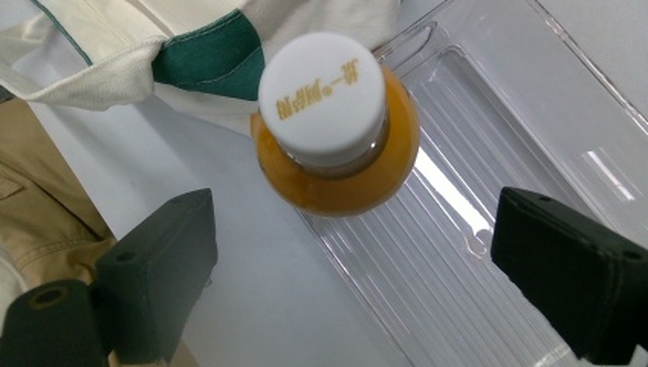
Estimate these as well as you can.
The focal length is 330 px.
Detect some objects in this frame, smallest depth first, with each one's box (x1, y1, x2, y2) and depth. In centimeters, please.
1. orange bottle: [251, 34, 419, 216]; 7.5 cm
2. white green cloth bag: [0, 0, 400, 133]; 15.3 cm
3. clear plastic tray: [304, 0, 648, 367]; 23.6 cm

